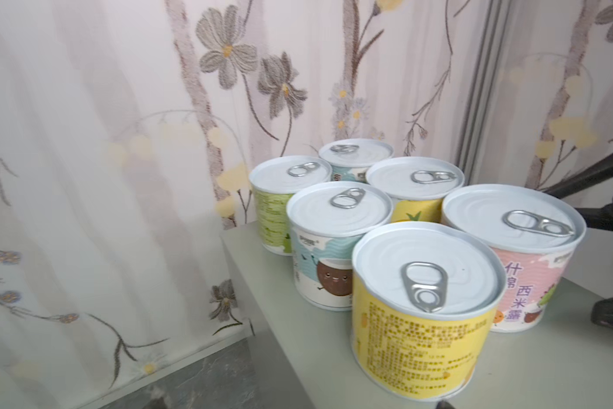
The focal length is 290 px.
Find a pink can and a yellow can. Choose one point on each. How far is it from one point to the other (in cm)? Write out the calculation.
Pink can: pixel (530, 226), depth ≈ 17.3 cm
Yellow can: pixel (427, 274), depth ≈ 15.0 cm
Gap in the image plane ≈ 7.4 cm
Depth gap = 17.3 - 15.0 = 2.3 cm
Straight-line distance = √(gap in the image plane² + depth gap²) = √(7.4² + 2.3²) = 7.7 cm
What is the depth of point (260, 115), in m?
0.520
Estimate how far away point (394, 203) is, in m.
0.219
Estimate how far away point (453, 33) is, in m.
0.634
